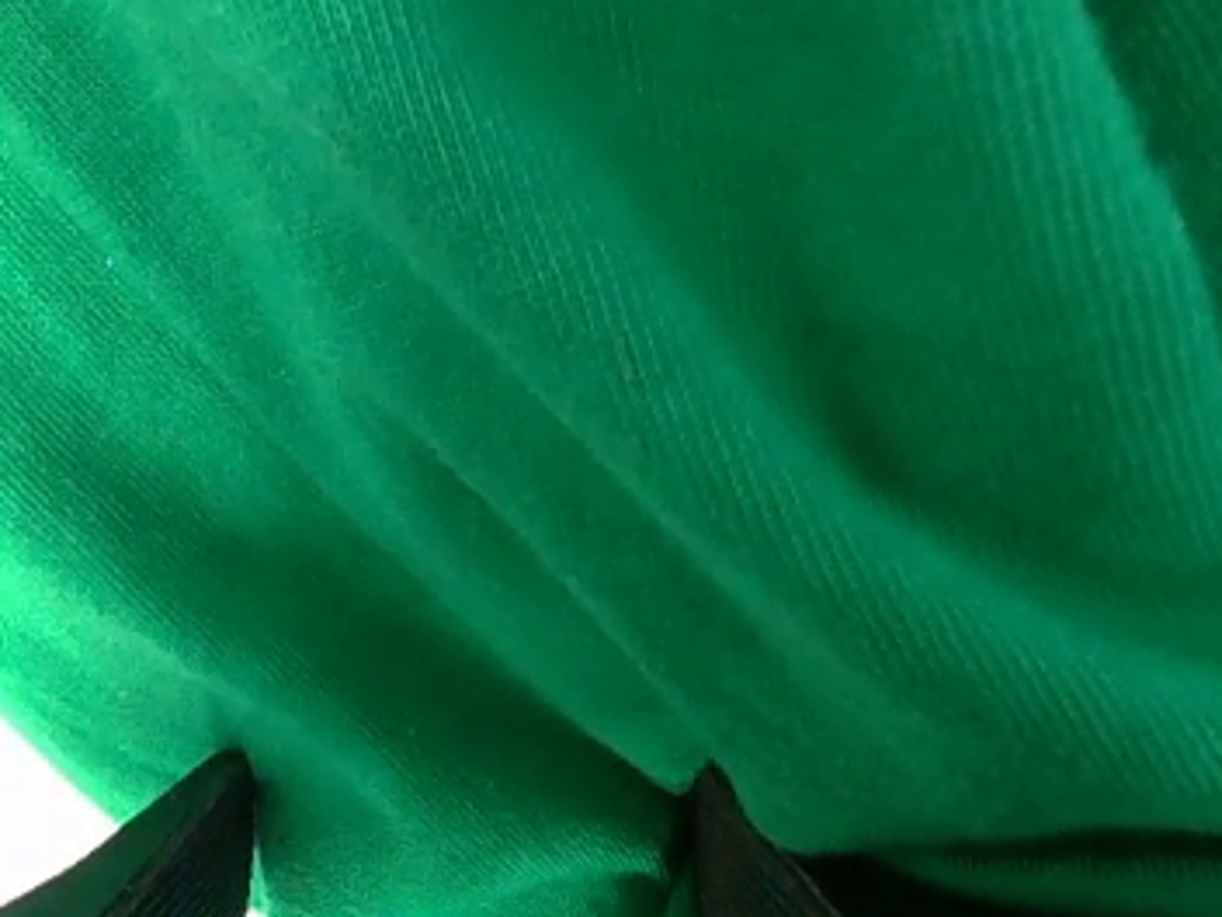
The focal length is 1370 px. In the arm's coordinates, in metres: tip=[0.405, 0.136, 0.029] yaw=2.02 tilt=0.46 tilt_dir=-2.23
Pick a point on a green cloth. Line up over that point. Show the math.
Green cloth: at (498, 314)
Going straight down, the gripper lands at: (465, 803)
Error right in the image ≈ 0.009 m
Error up in the image ≈ 0.060 m
Image right, in the arm's axes = (cos(yaw), sin(yaw)) = (cos(2.02), sin(2.02)) = (-0.434, 0.901)
Image up, in the arm's axes = (-sin(yaw), cos(yaw)) = (-0.901, -0.434)
Move = error right * image right + error up * image up = 0.009 * (-0.434, 0.901) + 0.060 * (-0.901, -0.434) = (-0.058, -0.018) m
Goal = tip + move = (0.405, 0.136) + (-0.058, -0.018) = (0.347, 0.118) m
Length of the move = sqrt((-0.058)^2 + (-0.018)^2) = 0.061 m
Lined up before moving (within 0.02 m)? 0.061 >= 0.02, so no
